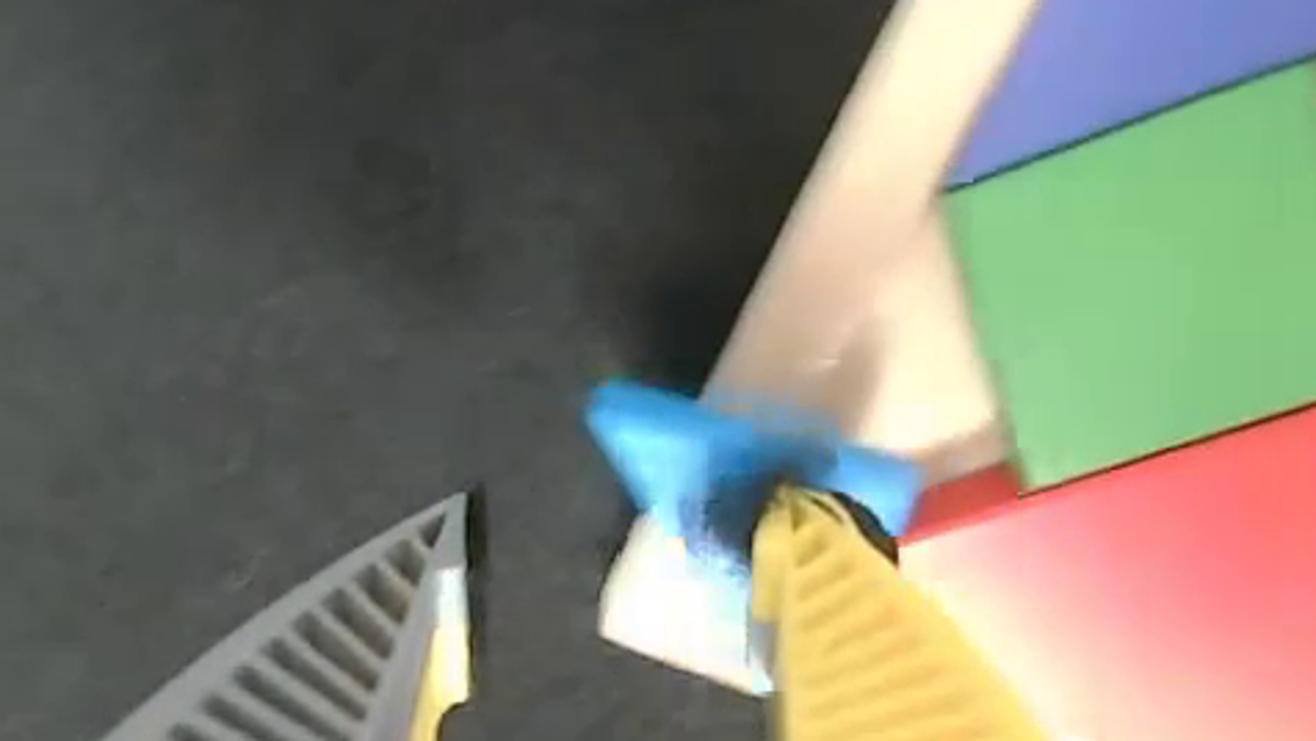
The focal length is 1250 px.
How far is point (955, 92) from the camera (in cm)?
11.9
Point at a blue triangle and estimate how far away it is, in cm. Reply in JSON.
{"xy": [720, 454], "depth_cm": 12.5}
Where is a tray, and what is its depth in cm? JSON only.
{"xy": [883, 53], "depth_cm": 11.9}
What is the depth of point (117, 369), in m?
0.138
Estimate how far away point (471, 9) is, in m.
0.120
